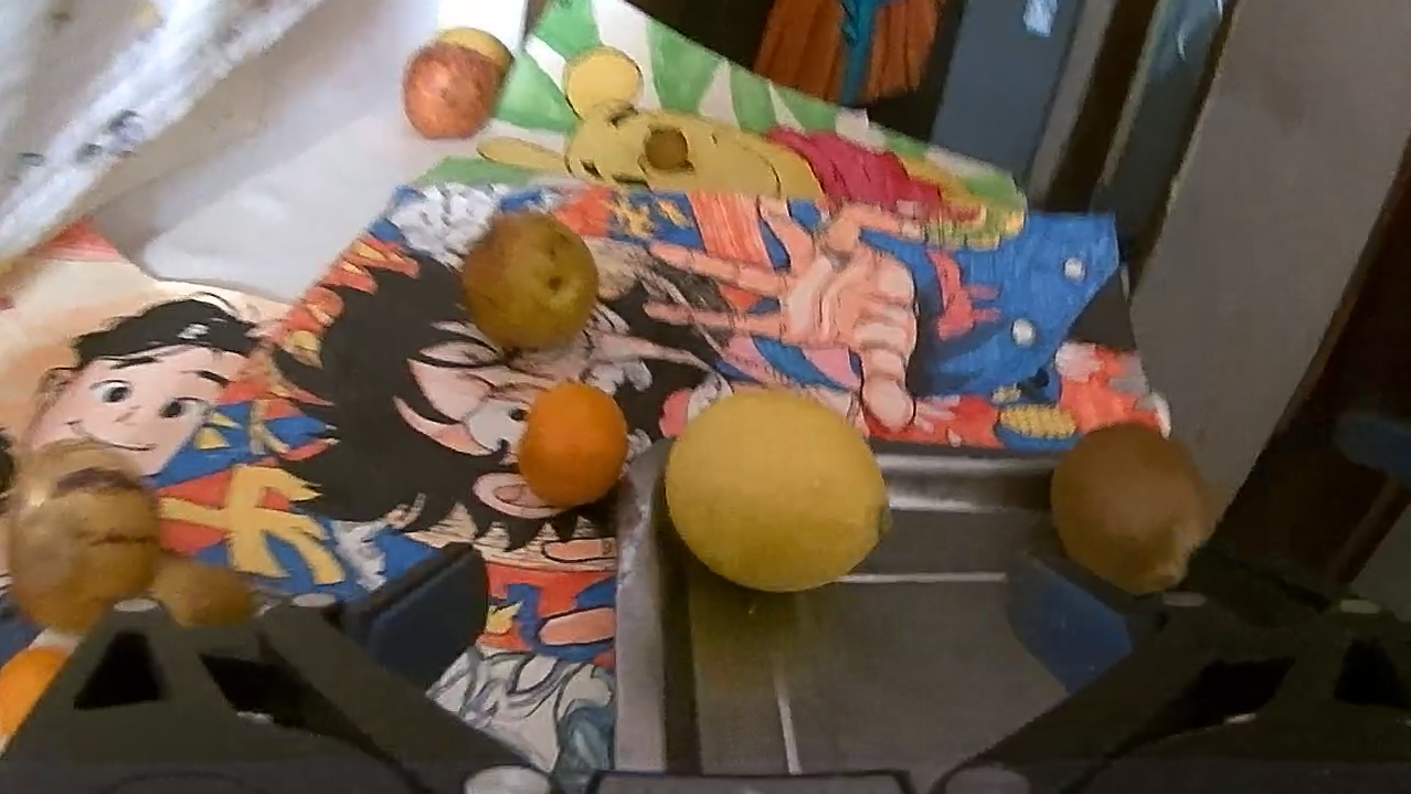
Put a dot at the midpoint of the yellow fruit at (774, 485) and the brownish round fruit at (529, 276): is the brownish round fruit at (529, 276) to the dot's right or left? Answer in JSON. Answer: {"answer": "left"}
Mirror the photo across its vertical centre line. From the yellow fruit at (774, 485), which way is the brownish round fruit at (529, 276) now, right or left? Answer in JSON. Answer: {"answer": "right"}
